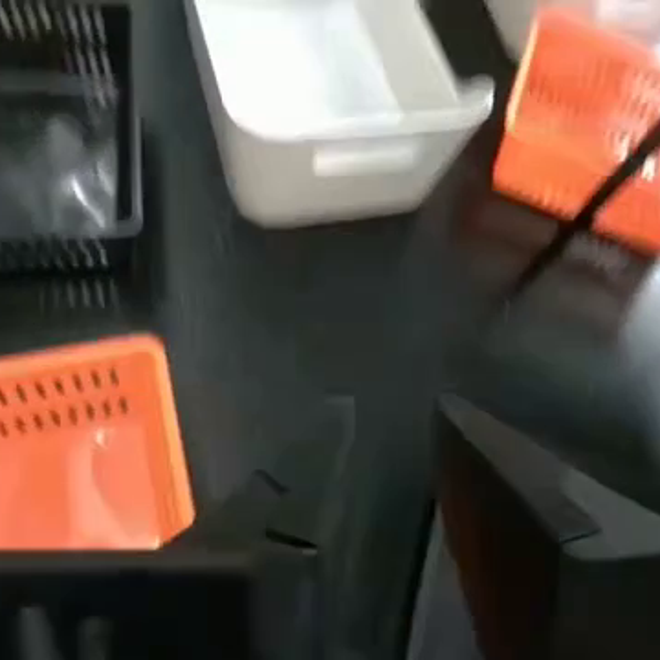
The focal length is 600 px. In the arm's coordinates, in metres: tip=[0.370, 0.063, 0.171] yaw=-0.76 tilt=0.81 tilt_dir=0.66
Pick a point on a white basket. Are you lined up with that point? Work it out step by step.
White basket: pixel (351, 131)
Spot straight below the gripper: (312, 541)
Gap right in the image ≈ 0.006 m
Gap up in the image ≈ 0.171 m
Image right, in the arm's axes = (cos(yaw), sin(yaw)) = (cos(-0.76), sin(-0.76)) = (0.725, -0.689)
Image up, in the arm's axes = (-sin(yaw), cos(yaw)) = (0.689, 0.725)
Move = gap right * image right + gap up * image up = 0.006 * (0.725, -0.689) + 0.171 * (0.689, 0.725) = (0.122, 0.120) m
New position = tip + move = (0.370, 0.063) + (0.122, 0.120) = (0.492, 0.183) m
Distance to move = sqrt(0.122^2 + 0.120^2) = 0.171 m
Lined up (within 0.02 m)? 0.171 >= 0.02, so no
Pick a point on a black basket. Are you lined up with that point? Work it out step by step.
Black basket: pixel (0, 63)
Spot straight below the gripper: (312, 541)
Gap right in the image ≈ -0.185 m
Gap up in the image ≈ 0.250 m
Image right, in the arm's axes = (cos(yaw), sin(yaw)) = (cos(-0.76), sin(-0.76)) = (0.725, -0.689)
Image up, in the arm's axes = (-sin(yaw), cos(yaw)) = (0.689, 0.725)
Move = gap right * image right + gap up * image up = -0.185 * (0.725, -0.689) + 0.250 * (0.689, 0.725) = (0.038, 0.309) m
New position = tip + move = (0.370, 0.063) + (0.038, 0.309) = (0.408, 0.372) m
Distance to move = sqrt(0.038^2 + 0.309^2) = 0.311 m
Lined up (within 0.02 m)? 0.311 >= 0.02, so no
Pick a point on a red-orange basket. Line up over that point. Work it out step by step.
Red-orange basket: pixel (13, 451)
Spot straight below the gripper: (312, 541)
Gap right in the image ≈ -0.134 m
Gap up in the image ≈ 0.035 m
Image right, in the arm's axes = (cos(yaw), sin(yaw)) = (cos(-0.76), sin(-0.76)) = (0.725, -0.689)
Image up, in the arm's axes = (-sin(yaw), cos(yaw)) = (0.689, 0.725)
Move = gap right * image right + gap up * image up = -0.134 * (0.725, -0.689) + 0.035 * (0.689, 0.725) = (-0.073, 0.118) m
New position = tip + move = (0.370, 0.063) + (-0.073, 0.118) = (0.297, 0.181) m
Distance to move = sqrt((-0.073)^2 + 0.118^2) = 0.139 m
Lined up before the move (within 0.02 m)? 0.139 >= 0.02, so no
